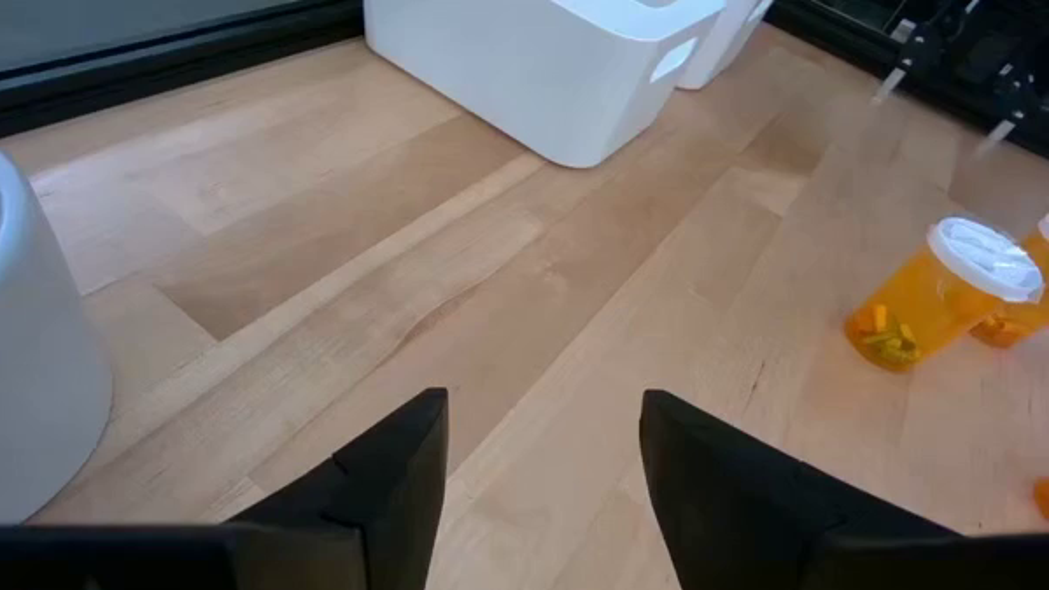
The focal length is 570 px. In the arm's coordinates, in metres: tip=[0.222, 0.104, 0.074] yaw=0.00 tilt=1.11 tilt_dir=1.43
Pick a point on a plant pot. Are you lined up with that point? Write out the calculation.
Plant pot: pixel (20, 370)
Going straight down, the gripper lands at: (455, 568)
Offset right in the picture ≈ -0.111 m
Offset up in the picture ≈ 0.018 m
Picture right, in the arm's axes = (cos(yaw), sin(yaw)) = (cos(0.00), sin(0.00)) = (1.000, 0.000)
Picture up, in the arm's axes = (-sin(yaw), cos(yaw)) = (0.000, 1.000)
Move = offset right * picture right + offset up * picture up = -0.111 * (1.000, 0.000) + 0.018 * (0.000, 1.000) = (-0.111, 0.018) m
New position = tip + move = (0.222, 0.104) + (-0.111, 0.018) = (0.111, 0.122) m
Length of the move = sqrt((-0.111)^2 + 0.018^2) = 0.112 m
Lined up (within 0.02 m)? 0.112 >= 0.02, so no
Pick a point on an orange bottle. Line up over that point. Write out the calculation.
Orange bottle: pixel (969, 272)
Going straight down, the gripper lands at: (455, 568)
Offset right in the picture ≈ 0.199 m
Offset up in the picture ≈ 0.114 m
Picture right, in the arm's axes = (cos(yaw), sin(yaw)) = (cos(0.00), sin(0.00)) = (1.000, 0.000)
Picture up, in the arm's axes = (-sin(yaw), cos(yaw)) = (0.000, 1.000)
Move = offset right * picture right + offset up * picture up = 0.199 * (1.000, 0.000) + 0.114 * (0.000, 1.000) = (0.199, 0.114) m
New position = tip + move = (0.222, 0.104) + (0.199, 0.114) = (0.421, 0.218) m
Length of the move = sqrt(0.199^2 + 0.114^2) = 0.229 m
Already lined up (within 0.02 m)? 0.229 >= 0.02, so no
